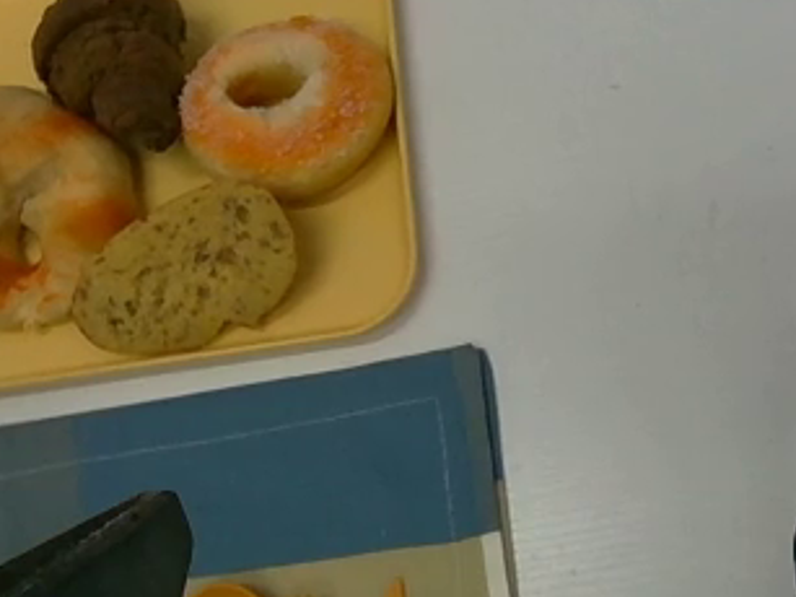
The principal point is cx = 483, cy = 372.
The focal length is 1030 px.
Input: Give me the signed offset of the glazed doughnut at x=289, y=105 from the camera along each of the axes x right, y down, z forward, in cm.
Output: (-8.4, -11.6, 44.2)
